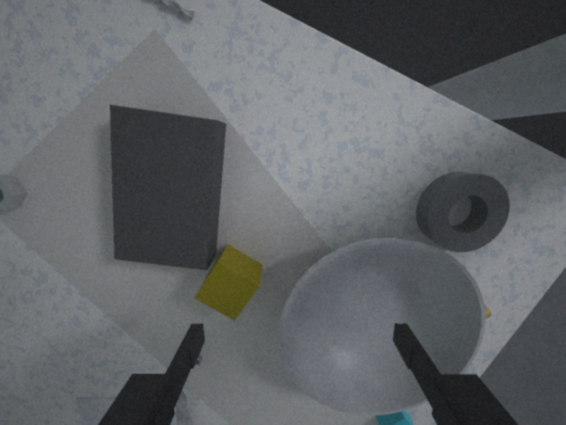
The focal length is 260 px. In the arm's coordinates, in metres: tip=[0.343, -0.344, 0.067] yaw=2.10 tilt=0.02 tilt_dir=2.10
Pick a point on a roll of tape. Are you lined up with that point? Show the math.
Roll of tape: pixel (479, 216)
Spot straight below the gripper: (294, 289)
Error right in the image: about 0.159 m
Error up in the image: about 0.042 m
Image right, in the arm's axes = (cos(yaw), sin(yaw)) = (cos(2.10), sin(2.10)) = (-0.505, 0.863)
Image up, in the arm's axes = (-sin(yaw), cos(yaw)) = (-0.863, -0.505)
Move = error right * image right + error up * image up = 0.159 * (-0.505, 0.863) + 0.042 * (-0.863, -0.505) = (-0.117, 0.116) m
Goal = tip + move = (0.343, -0.344) + (-0.117, 0.116) = (0.226, -0.228) m
Distance to move = sqrt((-0.117)^2 + 0.116^2) = 0.165 m
Lined up (within 0.02 m)? 0.165 >= 0.02, so no
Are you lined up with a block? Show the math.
Block: pixel (394, 419)
Spot straight below the gripper: (294, 289)
Error right in the image: about 0.108 m
Error up in the image: about -0.178 m
Image right, in the arm's axes = (cos(yaw), sin(yaw)) = (cos(2.10), sin(2.10)) = (-0.505, 0.863)
Image up, in the arm's axes = (-sin(yaw), cos(yaw)) = (-0.863, -0.505)
Move = error right * image right + error up * image up = 0.108 * (-0.505, 0.863) + (-0.178) * (-0.863, -0.505) = (0.099, 0.183) m
Goal = tip + move = (0.343, -0.344) + (0.099, 0.183) = (0.442, -0.161) m
Distance to move = sqrt(0.099^2 + 0.183^2) = 0.208 m
Lined up (within 0.02 m)? 0.208 >= 0.02, so no
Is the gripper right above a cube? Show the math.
Cube: pixel (230, 282)
Spot straight below the gripper: (294, 289)
Error right in the image: about -0.049 m
Error up in the image: about 0.000 m
Image right, in the arm's axes = (cos(yaw), sin(yaw)) = (cos(2.10), sin(2.10)) = (-0.505, 0.863)
Image up, in the arm's axes = (-sin(yaw), cos(yaw)) = (-0.863, -0.505)
Move = error right * image right + error up * image up = -0.049 * (-0.505, 0.863) + 0.000 * (-0.863, -0.505) = (0.025, -0.042) m
Goal = tip + move = (0.343, -0.344) + (0.025, -0.042) = (0.368, -0.386) m
Distance to move = sqrt(0.025^2 + (-0.042)^2) = 0.049 m
Lined up (within 0.02 m)? 0.049 >= 0.02, so no
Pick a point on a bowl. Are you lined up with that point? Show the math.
Bowl: pixel (363, 315)
Spot straight below the gripper: (294, 289)
Error right in the image: about 0.068 m
Error up in the image: about -0.057 m
Image right, in the arm's axes = (cos(yaw), sin(yaw)) = (cos(2.10), sin(2.10)) = (-0.505, 0.863)
Image up, in the arm's axes = (-sin(yaw), cos(yaw)) = (-0.863, -0.505)
Move = error right * image right + error up * image up = 0.068 * (-0.505, 0.863) + (-0.057) * (-0.863, -0.505) = (0.015, 0.087) m
Goal = tip + move = (0.343, -0.344) + (0.015, 0.087) = (0.358, -0.257) m
Distance to move = sqrt(0.015^2 + 0.087^2) = 0.088 m
Lined up (within 0.02 m)? 0.088 >= 0.02, so no
